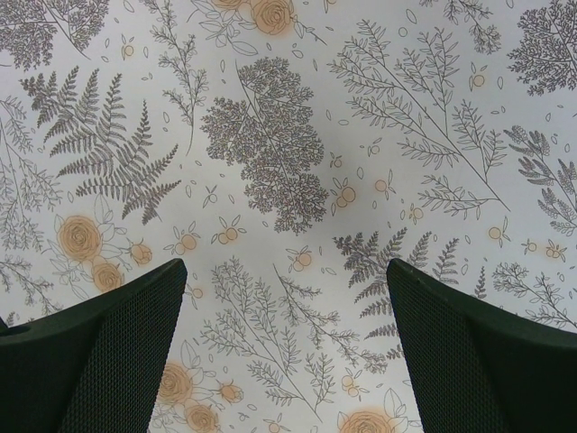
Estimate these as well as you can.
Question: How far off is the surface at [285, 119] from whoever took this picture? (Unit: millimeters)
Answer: 263 millimeters.

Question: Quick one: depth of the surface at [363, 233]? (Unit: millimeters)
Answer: 266 millimeters.

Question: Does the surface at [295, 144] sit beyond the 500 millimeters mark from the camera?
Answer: Nope.

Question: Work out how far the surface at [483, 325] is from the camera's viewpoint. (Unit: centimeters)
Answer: 7.9 centimeters.

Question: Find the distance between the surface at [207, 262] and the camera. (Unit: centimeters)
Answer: 28.6 centimeters.

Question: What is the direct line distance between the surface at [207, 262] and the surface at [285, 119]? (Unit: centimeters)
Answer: 12.8 centimeters.

